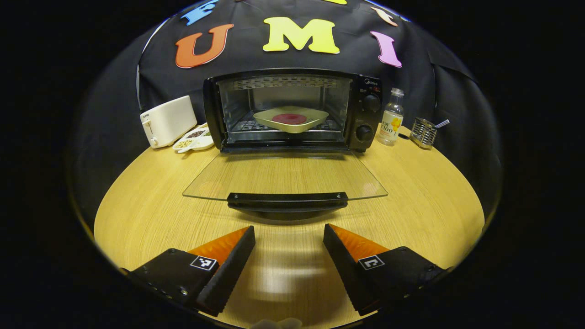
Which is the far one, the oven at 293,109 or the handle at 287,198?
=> That would be the oven.
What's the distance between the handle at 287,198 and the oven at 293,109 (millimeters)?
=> I get 308 millimeters.
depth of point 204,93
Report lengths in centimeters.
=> 20.1 centimeters or so.
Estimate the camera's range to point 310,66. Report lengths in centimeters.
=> Point 310,66 sits about 45.4 centimeters away.
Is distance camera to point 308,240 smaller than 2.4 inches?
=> No.
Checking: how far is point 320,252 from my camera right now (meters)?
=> Approximately 0.136 meters.
